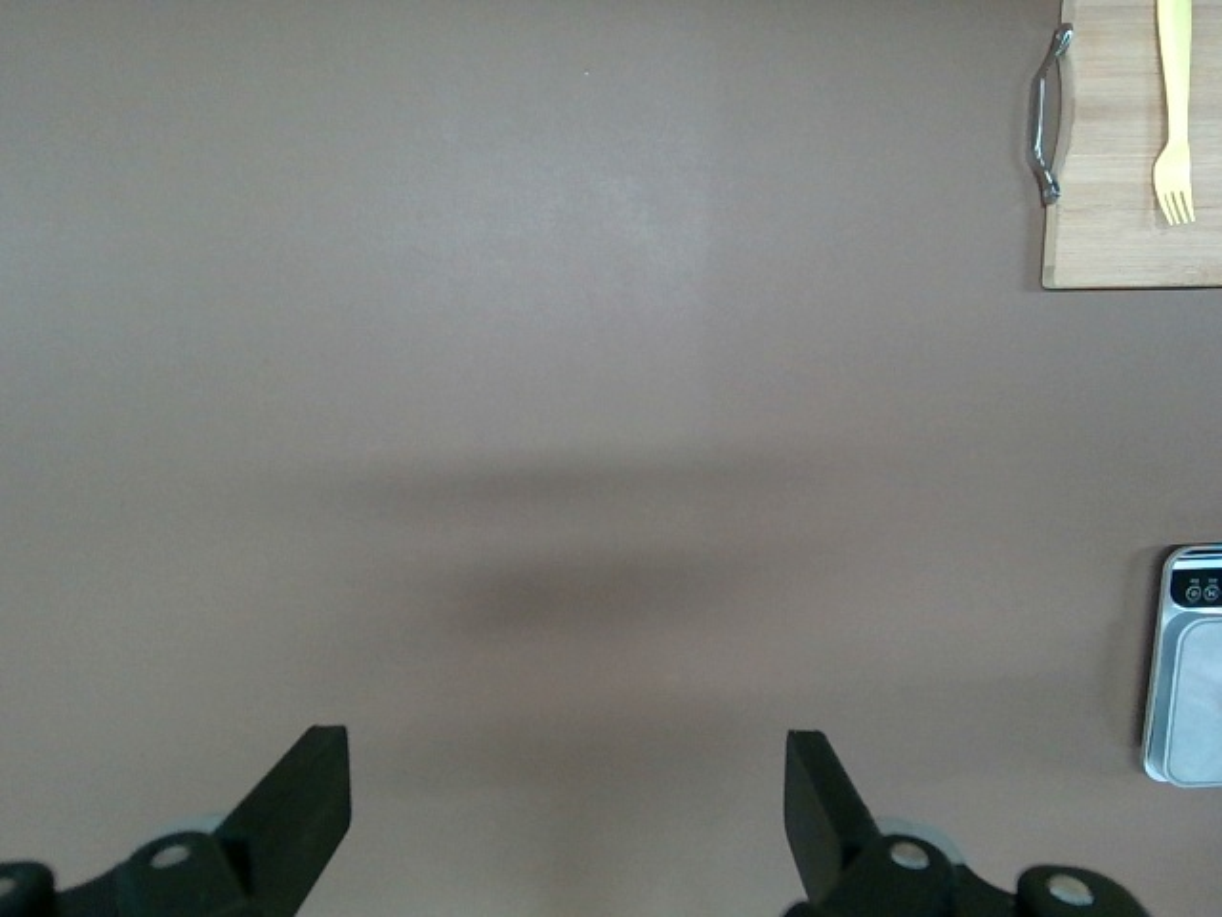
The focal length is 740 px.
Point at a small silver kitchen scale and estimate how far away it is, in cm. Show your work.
Position in the image: (1180, 746)
Opposite edges: (1182, 549), (1182, 786)
Size in pixels = 786 - 549 = 237 px
Real size ≈ 19.5 cm
Depth = focal length · real size / size in pixels = 740 · 19.5 / 237 = 60.9 cm
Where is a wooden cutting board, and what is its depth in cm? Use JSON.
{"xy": [1110, 237], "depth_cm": 53.0}
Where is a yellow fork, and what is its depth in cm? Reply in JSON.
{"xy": [1173, 167], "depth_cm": 51.8}
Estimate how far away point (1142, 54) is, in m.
0.51
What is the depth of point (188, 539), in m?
0.55
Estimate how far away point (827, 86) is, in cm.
51.0
